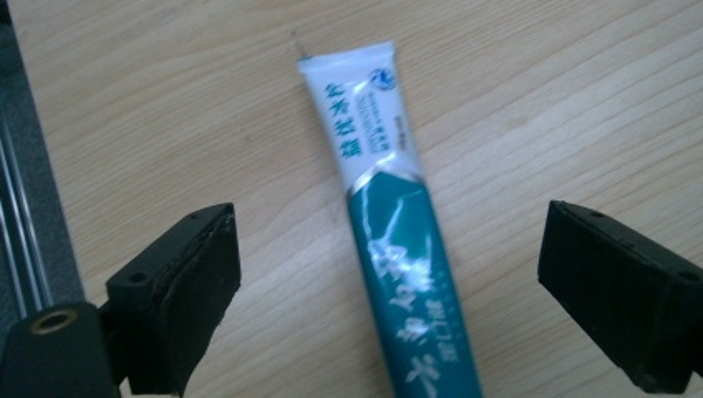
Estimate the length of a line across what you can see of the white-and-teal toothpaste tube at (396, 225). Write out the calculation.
Actual span ≈ 3.2 cm
Edge pixels: (356, 236), (434, 215)
Span in pixels = sqrt((434 - 356)^2 + (236 - 215)^2) = 81 px
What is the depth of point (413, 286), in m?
0.133
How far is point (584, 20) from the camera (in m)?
0.168
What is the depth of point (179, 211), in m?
0.180
